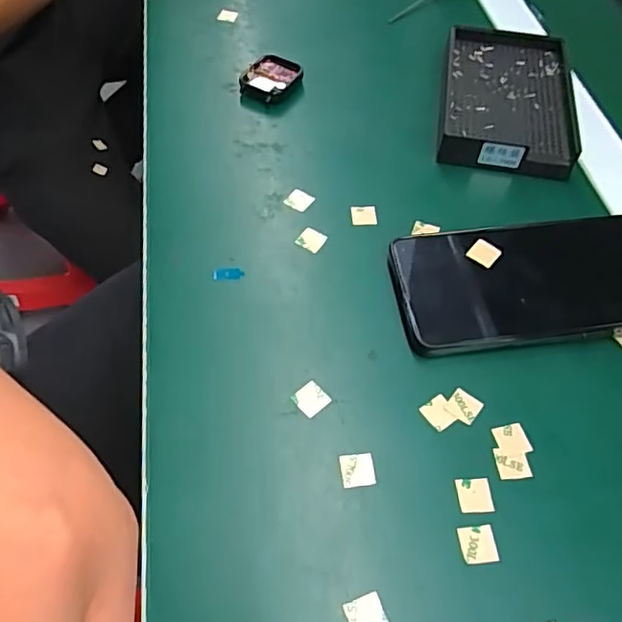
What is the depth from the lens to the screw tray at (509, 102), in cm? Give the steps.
Edges: (508, 31), (508, 172)
Actual size across the view ~ 10.4 cm
Size in pixels = 172 - 31 = 141 px
Focal length ~ 560 px
Distance from the camera = focal length * actual size / size in pixels = 560 * 10.4 / 141 = 41.3 cm
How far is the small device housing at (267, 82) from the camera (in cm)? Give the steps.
Edges: (238, 79), (302, 79)
Actual size across the view ~ 4.8 cm
Size in pixels = 302 - 238 = 64 px
Distance from the camera = focal length * actual size / size in pixels = 560 * 4.8 / 64 = 42.0 cm
